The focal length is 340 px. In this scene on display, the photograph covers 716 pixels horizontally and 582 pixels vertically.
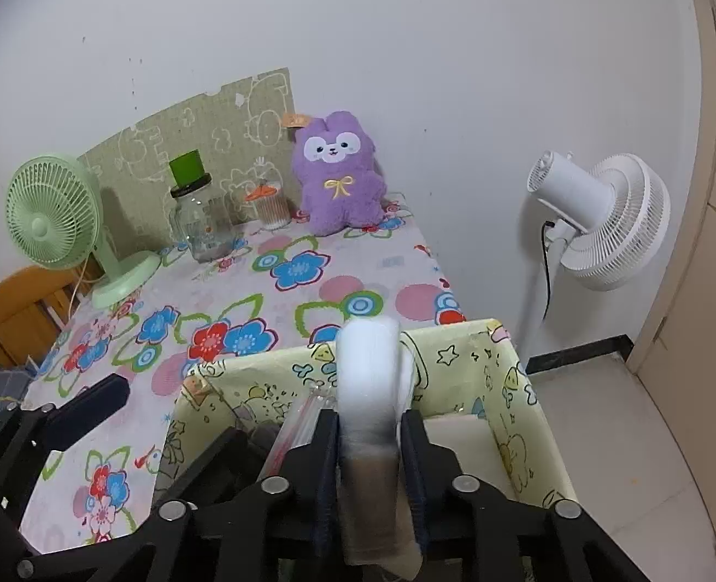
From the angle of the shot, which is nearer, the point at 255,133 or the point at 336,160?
the point at 336,160

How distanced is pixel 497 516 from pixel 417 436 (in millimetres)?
42

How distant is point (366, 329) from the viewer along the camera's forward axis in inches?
5.22

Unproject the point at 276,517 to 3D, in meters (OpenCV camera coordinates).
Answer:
(-0.020, 0.052, 0.064)

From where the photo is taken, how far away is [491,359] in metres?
0.18

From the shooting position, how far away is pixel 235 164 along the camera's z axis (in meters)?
0.58

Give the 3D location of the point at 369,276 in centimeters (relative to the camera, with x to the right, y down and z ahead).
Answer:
(1.4, -1.8, 41.3)

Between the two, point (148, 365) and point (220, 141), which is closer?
point (148, 365)

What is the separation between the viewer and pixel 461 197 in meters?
0.66

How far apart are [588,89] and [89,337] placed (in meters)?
1.08

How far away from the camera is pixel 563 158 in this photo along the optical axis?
1.547 ft

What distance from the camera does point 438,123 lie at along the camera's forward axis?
1.878 ft

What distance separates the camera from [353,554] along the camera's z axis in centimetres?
10.1

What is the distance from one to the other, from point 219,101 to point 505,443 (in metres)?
0.65

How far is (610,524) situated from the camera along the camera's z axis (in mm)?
586

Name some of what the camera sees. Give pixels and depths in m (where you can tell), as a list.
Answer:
- purple plush bunny (339, 174): 0.496 m
- white soft roll (368, 366): 0.124 m
- yellow cartoon-print fabric box (485, 342): 0.184 m
- small toothpick jar (273, 207): 0.559 m
- green desk fan (56, 218)
- green lid (187, 169): 0.452 m

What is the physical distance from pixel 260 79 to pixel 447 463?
62.8 centimetres
